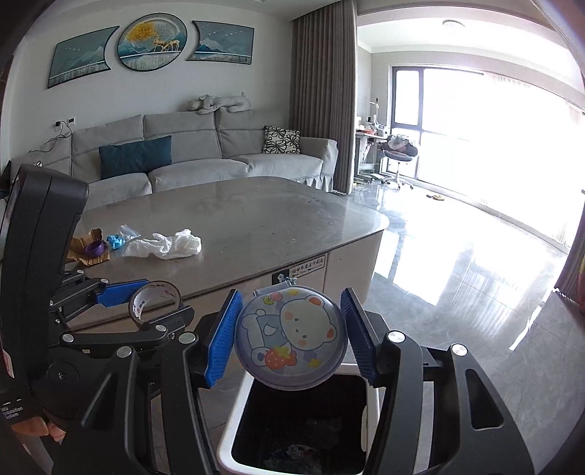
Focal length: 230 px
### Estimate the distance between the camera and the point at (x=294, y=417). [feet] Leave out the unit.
1.2

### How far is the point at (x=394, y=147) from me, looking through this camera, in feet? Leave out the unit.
9.5

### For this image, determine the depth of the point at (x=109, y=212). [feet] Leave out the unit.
1.8

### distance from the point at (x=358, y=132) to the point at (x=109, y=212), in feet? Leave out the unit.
9.7

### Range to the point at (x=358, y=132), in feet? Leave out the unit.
8.9

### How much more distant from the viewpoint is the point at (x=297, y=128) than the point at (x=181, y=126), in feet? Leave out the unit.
2.8

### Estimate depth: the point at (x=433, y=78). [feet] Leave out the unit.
8.1

